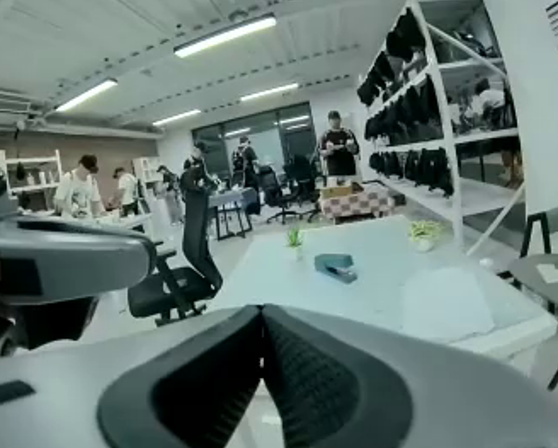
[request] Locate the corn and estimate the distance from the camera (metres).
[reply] corn not visible
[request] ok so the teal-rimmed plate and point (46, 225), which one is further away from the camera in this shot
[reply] teal-rimmed plate not found
[request] How far away from the viewer does the stapler sit? [metres]
[reply] ~0.64 meters
